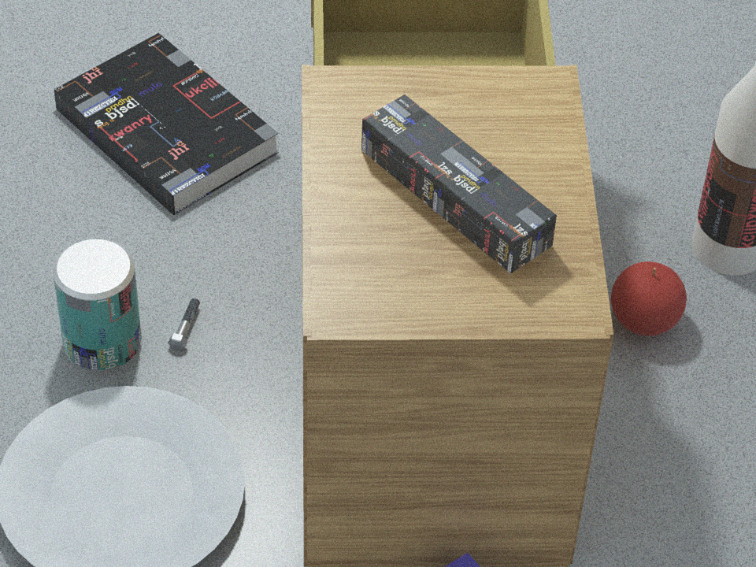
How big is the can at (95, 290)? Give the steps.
Real size: about 12.6 cm
Endpoints: (89, 239), (106, 370)
Apparent size = sqrt((106 - 89)^2 + (370 - 239)^2) = 132 px
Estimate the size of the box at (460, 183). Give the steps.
Real size: about 18.1 cm
Endpoints: (374, 112), (542, 251)
Apparent size = sqrt((542 - 374)^2 + (251 - 112)^2) = 218 px
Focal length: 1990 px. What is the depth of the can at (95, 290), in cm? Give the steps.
Depth = focal length * real size / apparent size = 1990 * 12.6 / 132 = 190.0 cm
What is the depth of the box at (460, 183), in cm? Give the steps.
Depth = focal length * real size / apparent size = 1990 * 18.1 / 218 = 165.2 cm
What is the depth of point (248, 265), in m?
1.961
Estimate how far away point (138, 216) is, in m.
2.000
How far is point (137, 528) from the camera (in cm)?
174.9
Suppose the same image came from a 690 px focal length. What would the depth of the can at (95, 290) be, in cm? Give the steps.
Depth = focal length * real size / apparent size = 690 * 12.6 / 132 = 65.9 cm
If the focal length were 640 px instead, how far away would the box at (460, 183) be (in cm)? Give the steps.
Depth = focal length * real size / apparent size = 640 * 18.1 / 218 = 53.1 cm
